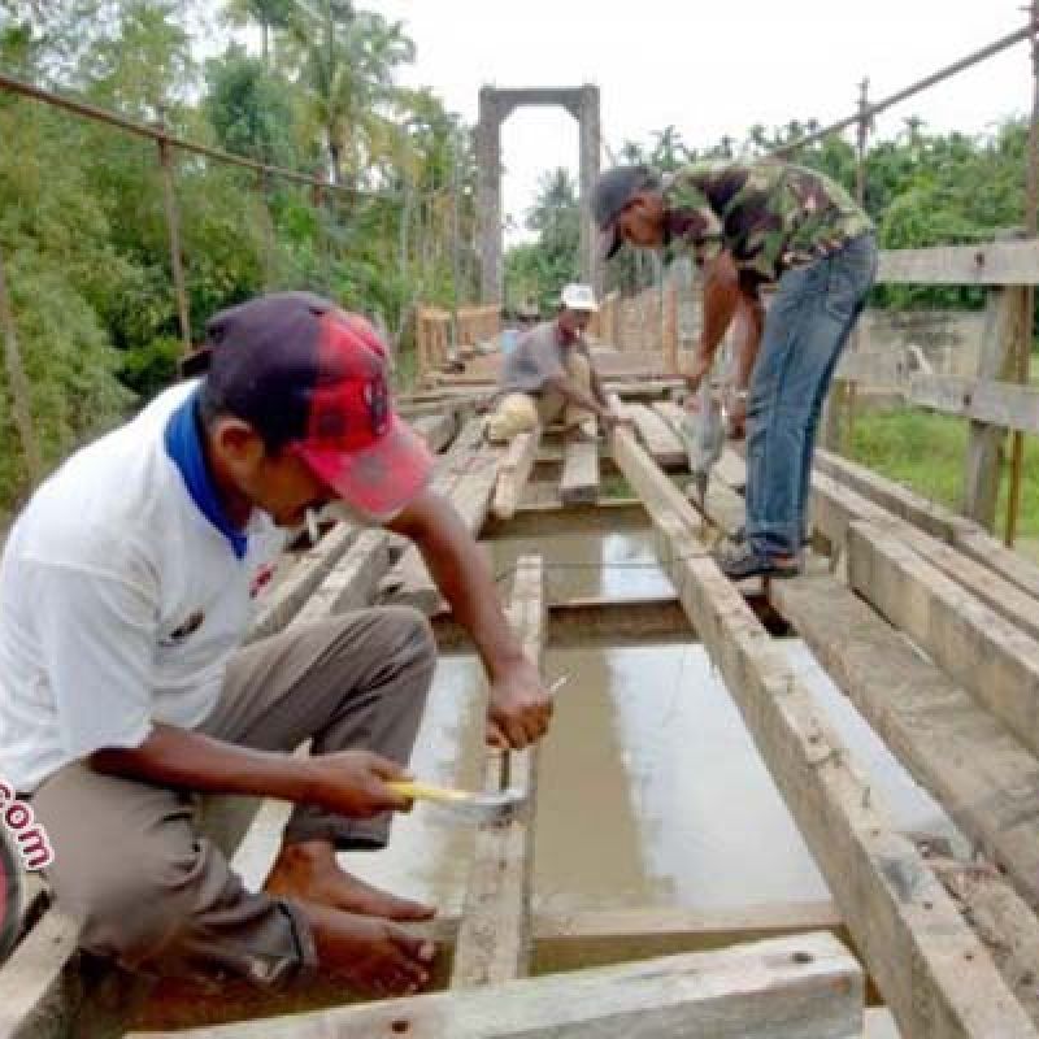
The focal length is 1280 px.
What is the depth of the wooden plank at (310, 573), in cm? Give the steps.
Edge pixels: (345, 522), (249, 639)
True size ≈ 38.5 cm
Apparent size = √((345 − 249)² + (639 − 522)²) = 151 px
Distance = focal length × true size ÷ apparent size = 1280 × 38.5 ÷ 151 = 326.4 cm
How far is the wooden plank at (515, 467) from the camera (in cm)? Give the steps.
Edge pixels: (535, 426), (502, 520)
True size ≈ 41.1 cm
Apparent size = √((535 − 502)² + (520 − 426)²) = 100 px
Distance = focal length × true size ÷ apparent size = 1280 × 41.1 ÷ 100 = 526.1 cm
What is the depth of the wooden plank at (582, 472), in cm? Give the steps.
Edge pixels: (578, 440), (580, 503)
True size ≈ 26.7 cm
Apparent size = √((580 − 578)² + (503 − 440)²) = 63 px
Distance = focal length × true size ÷ apparent size = 1280 × 26.7 ÷ 63 = 542.5 cm
